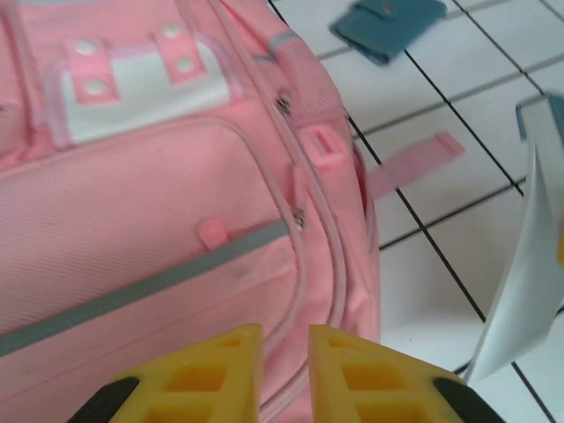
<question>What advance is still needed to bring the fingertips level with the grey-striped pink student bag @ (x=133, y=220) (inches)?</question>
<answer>3.7 in</answer>
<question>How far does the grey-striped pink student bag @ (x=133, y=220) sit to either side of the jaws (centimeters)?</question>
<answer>left by 8.0 cm</answer>
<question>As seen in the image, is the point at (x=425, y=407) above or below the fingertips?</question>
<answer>below</answer>
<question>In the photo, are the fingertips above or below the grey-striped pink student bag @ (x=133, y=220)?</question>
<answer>below</answer>
